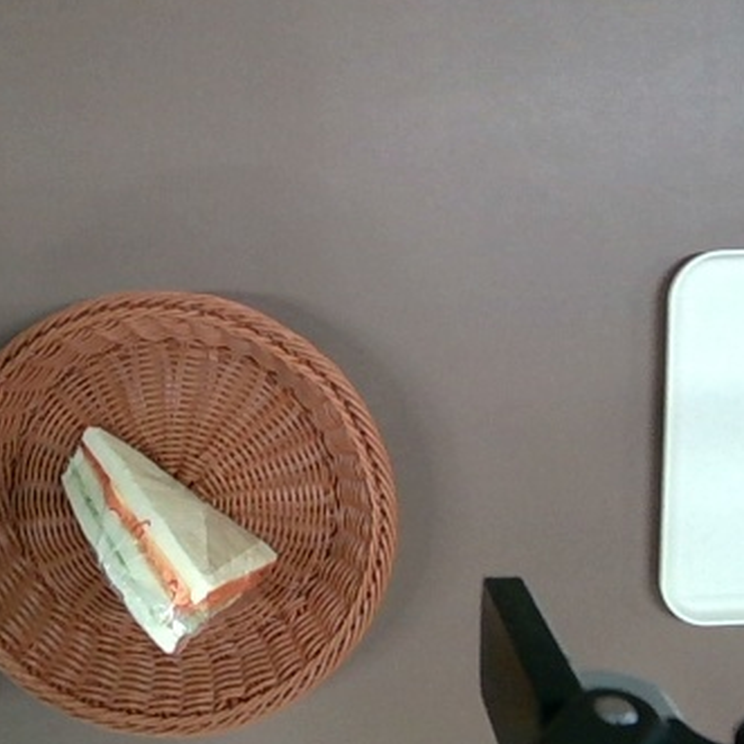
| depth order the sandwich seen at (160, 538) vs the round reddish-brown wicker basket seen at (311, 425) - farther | The round reddish-brown wicker basket |
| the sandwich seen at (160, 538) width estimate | 7 cm |
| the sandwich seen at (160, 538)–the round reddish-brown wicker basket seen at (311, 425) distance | 13 cm |
